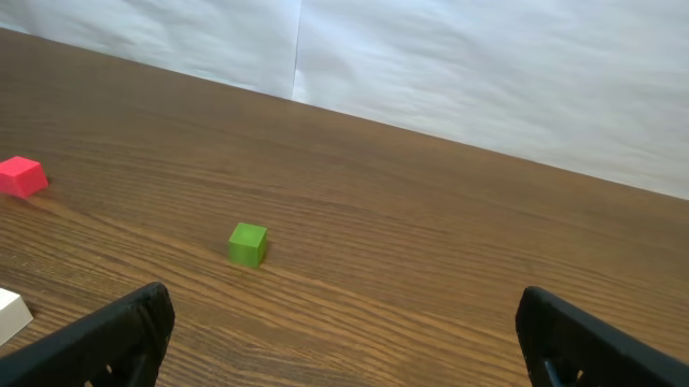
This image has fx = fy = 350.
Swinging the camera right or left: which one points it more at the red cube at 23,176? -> Left.
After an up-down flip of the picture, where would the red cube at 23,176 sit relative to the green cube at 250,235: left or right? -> Left.
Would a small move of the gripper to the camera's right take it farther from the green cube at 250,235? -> Yes.
